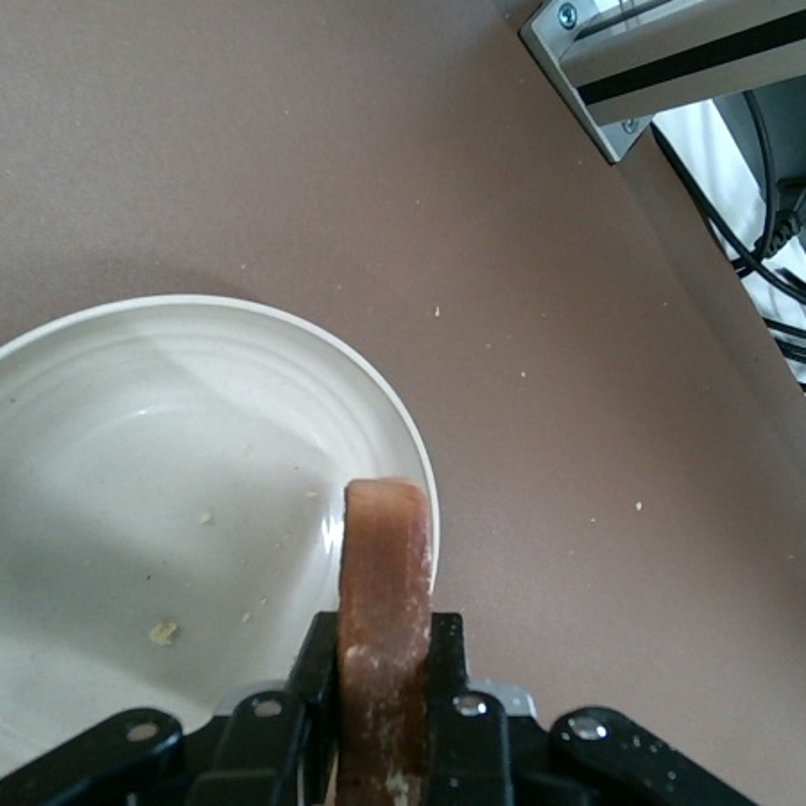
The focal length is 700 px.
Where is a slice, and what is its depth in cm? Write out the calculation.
Location: (384, 579)
Edges: (338, 645), (428, 647)
Span in the image = sqrt((428 - 338)^2 + (647 - 645)^2) = 90 px
True span ≈ 1.8 cm
Distance = focal length * true span / span in the image = 700 * 1.8 / 90 = 14.0 cm
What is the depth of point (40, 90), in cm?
22.0
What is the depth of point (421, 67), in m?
0.29
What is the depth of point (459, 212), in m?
0.31
